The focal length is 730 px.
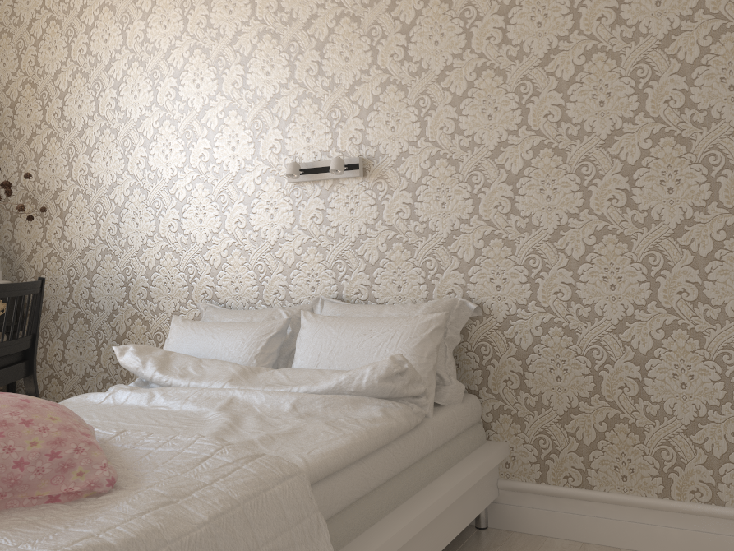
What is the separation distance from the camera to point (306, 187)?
2792 millimetres

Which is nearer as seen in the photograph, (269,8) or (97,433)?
(97,433)

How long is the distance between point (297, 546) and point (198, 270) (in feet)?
6.09

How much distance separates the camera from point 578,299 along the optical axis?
2305 mm

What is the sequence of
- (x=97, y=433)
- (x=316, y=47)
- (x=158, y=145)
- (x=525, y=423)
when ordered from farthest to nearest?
(x=158, y=145)
(x=316, y=47)
(x=525, y=423)
(x=97, y=433)

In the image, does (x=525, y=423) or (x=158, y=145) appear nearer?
(x=525, y=423)

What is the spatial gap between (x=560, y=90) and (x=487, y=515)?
55.7 inches

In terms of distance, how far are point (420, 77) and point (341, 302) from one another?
2.82 ft

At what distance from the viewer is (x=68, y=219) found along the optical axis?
137 inches

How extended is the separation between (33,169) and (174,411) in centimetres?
200

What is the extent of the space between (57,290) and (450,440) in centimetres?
218

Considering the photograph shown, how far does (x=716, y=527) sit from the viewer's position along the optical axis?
7.04 feet

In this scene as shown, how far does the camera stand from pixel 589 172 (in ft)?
7.42

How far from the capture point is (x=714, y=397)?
6.99 ft

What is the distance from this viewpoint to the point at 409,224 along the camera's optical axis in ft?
8.48

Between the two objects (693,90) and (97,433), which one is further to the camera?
(693,90)

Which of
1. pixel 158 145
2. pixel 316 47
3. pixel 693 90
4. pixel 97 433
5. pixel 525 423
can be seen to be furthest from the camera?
pixel 158 145

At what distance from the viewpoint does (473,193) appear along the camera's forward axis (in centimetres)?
246

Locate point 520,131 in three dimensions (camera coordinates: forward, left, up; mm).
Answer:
(2362, -511, 477)

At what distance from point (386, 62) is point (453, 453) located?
1.37 m

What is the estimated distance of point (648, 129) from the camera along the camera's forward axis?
216 centimetres

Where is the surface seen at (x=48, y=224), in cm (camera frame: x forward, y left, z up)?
(354, 154, 25)

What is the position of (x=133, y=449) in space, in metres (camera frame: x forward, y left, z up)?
(1.61, 0.50, -0.37)
